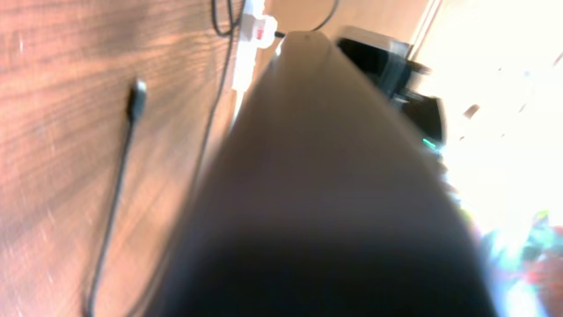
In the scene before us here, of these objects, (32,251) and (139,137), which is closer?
(32,251)

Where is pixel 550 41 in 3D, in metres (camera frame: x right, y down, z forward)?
(0.758, -0.333, 0.802)

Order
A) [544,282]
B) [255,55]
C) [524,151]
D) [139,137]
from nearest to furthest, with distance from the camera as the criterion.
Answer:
[139,137]
[255,55]
[524,151]
[544,282]

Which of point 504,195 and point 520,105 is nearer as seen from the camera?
point 520,105

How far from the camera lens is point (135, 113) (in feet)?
0.75

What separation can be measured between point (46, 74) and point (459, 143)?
110.0cm

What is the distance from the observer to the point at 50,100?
0.481ft

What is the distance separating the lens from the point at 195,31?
1.023 feet

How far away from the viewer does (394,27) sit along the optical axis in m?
0.81

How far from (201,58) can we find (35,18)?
0.771 feet

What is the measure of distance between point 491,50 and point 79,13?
1.01 m

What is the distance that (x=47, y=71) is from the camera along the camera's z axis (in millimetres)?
140

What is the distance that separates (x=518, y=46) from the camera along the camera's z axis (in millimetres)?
813

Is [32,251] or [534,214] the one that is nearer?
[32,251]

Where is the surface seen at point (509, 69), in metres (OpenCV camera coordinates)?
(0.680, -0.270, 0.845)

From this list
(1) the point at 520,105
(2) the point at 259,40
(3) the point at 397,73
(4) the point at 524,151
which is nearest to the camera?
(3) the point at 397,73

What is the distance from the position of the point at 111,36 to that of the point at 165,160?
0.561 feet

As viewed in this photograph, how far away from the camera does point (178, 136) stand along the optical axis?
346 millimetres

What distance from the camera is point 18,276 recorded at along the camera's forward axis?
157 mm

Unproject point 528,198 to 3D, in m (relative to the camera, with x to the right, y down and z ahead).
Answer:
(0.914, 0.145, 1.049)

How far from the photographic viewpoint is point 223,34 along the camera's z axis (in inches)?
16.59

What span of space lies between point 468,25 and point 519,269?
100.1 cm

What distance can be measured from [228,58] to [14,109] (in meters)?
0.39
